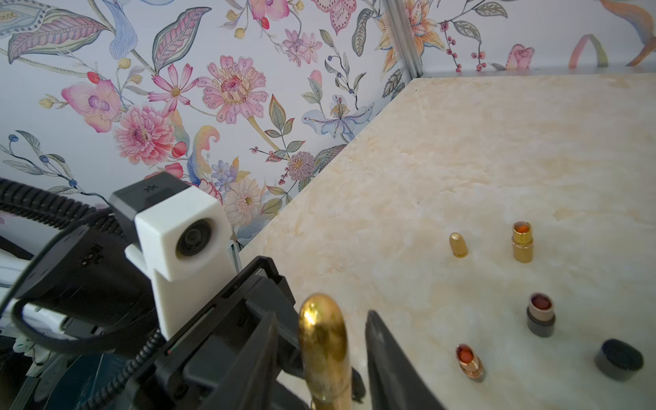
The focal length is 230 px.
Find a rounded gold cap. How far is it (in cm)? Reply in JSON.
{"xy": [456, 241], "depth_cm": 30.4}
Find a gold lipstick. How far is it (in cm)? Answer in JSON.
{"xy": [522, 229], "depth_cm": 25.0}
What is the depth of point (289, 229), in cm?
57.2
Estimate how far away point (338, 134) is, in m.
0.697
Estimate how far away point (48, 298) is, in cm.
12.5
